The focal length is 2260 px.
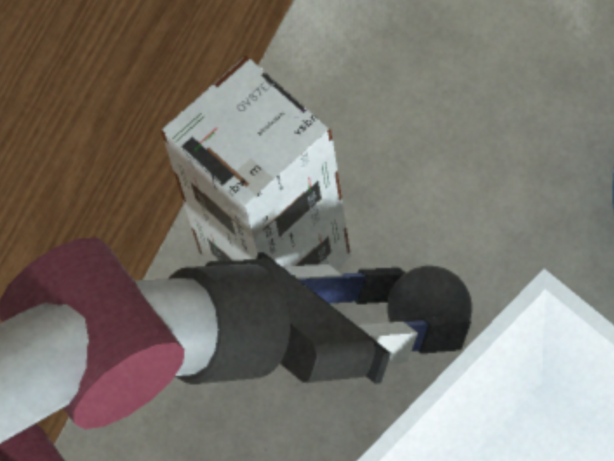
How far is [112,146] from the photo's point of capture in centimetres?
255.1

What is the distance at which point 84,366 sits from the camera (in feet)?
4.172

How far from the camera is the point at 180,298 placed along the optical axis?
4.370ft

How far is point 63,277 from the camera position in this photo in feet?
4.240

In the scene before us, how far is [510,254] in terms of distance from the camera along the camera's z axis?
1.603m

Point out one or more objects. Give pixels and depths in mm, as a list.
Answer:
- box [258, 174]: 1422 mm

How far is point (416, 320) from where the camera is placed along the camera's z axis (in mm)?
1473

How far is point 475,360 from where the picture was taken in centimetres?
139.0
